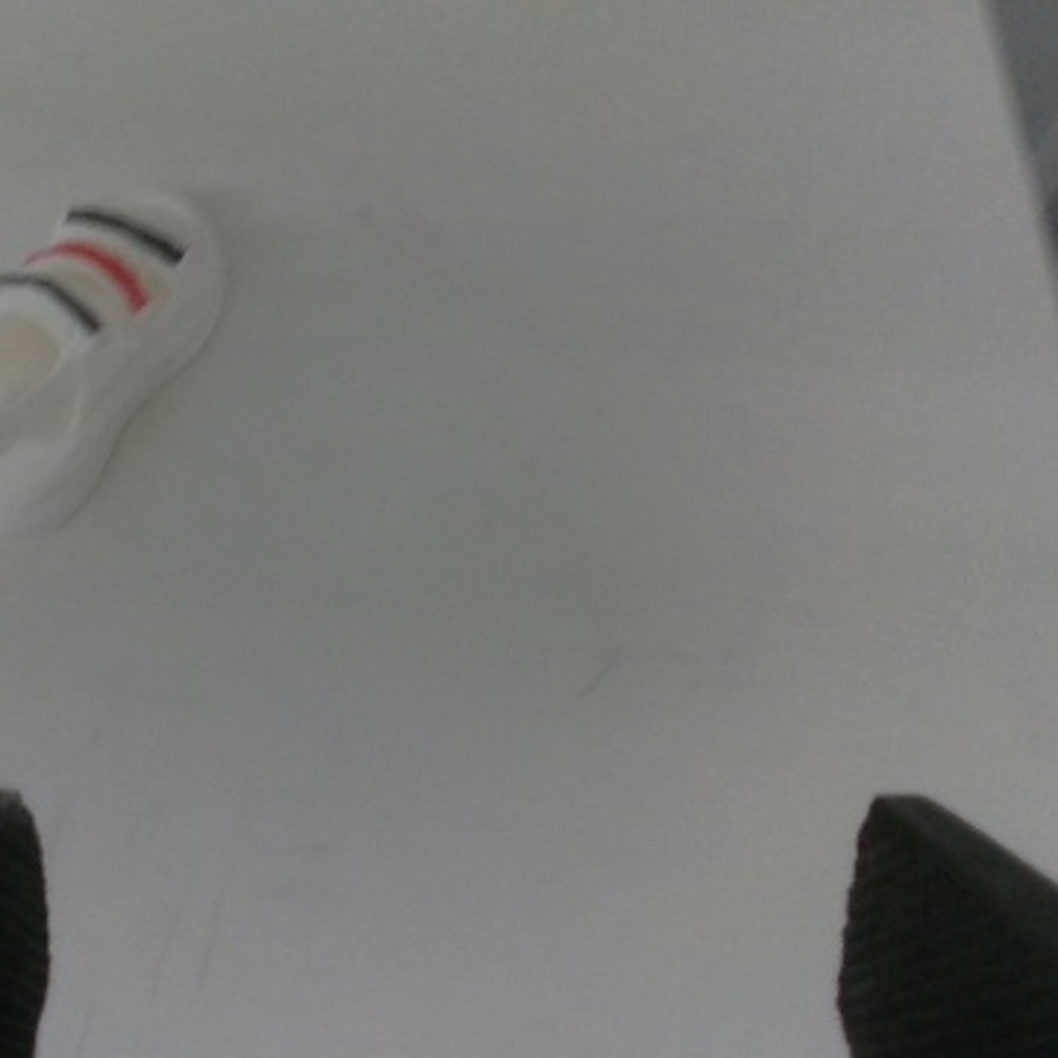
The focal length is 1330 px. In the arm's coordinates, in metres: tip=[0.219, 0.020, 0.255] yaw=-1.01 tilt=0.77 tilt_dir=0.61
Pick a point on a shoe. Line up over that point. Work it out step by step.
Shoe: at (74, 398)
Going straight down, the gripper lands at: (448, 1037)
Error right in the picture ≈ -0.114 m
Error up in the picture ≈ 0.186 m
Picture right, in the arm's axes = (cos(yaw), sin(yaw)) = (cos(-1.01), sin(-1.01)) = (0.532, -0.847)
Picture up, in the arm's axes = (-sin(yaw), cos(yaw)) = (0.847, 0.532)
Move = error right × picture right + error up × picture up = -0.114 × (0.532, -0.847) + 0.186 × (0.847, 0.532) = (0.097, 0.196) m
New position = tip + move = (0.219, 0.020) + (0.097, 0.196) = (0.316, 0.216) m
Distance to move = √(0.097² + 0.196²) = 0.219 m
Already lined up (within 0.02 m)? 0.219 ≥ 0.02, so no
